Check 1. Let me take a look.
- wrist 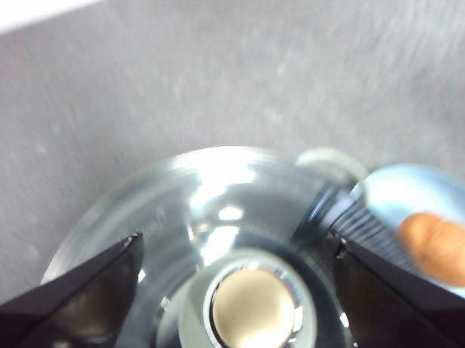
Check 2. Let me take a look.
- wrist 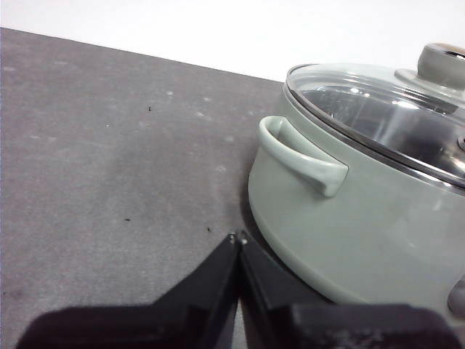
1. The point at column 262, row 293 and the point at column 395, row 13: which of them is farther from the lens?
the point at column 395, row 13
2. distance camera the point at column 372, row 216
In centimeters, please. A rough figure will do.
21 cm
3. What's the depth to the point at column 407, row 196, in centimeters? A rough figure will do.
19 cm
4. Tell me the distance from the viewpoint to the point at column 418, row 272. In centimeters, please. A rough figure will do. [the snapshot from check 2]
21 cm
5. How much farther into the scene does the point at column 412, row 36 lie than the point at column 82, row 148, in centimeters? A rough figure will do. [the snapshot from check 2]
43 cm
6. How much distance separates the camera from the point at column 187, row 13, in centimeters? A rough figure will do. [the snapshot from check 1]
56 cm
